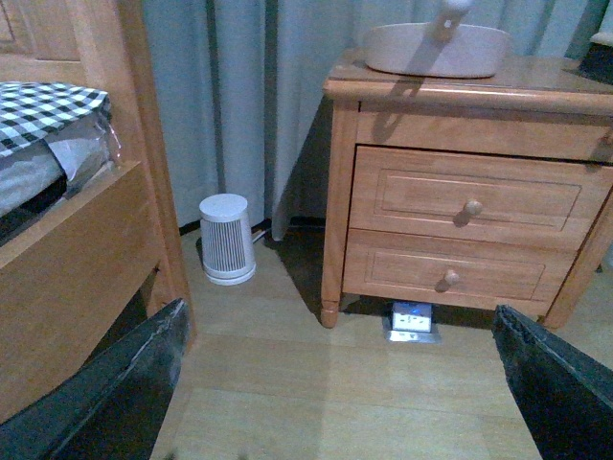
Operator: How much distance separates the camera from the spot at 91,77? Tell me briefly.
Robot: About 18.2 inches from the camera.
Operator: I'm trying to tell which is farther from the camera, the spot at 291,172 or the spot at 488,295. Tell me briefly.
Robot: The spot at 291,172.
Operator: Between the spot at 78,382 and the spot at 596,244, which is at greater depth? Answer in a sentence.
Robot: The spot at 596,244 sits farther back.
Operator: Report the depth value at the spot at 229,237. Tell me briefly.
Robot: 33.0 inches.
Operator: how far away is the spot at 596,244 from the spot at 91,77
Tell me briefly.
Robot: About 30.1 inches, straight-line.
Operator: If you stretched a string from the spot at 566,411 straight to the spot at 229,237, how long would it be? Tell me briefly.
Robot: 31.3 inches
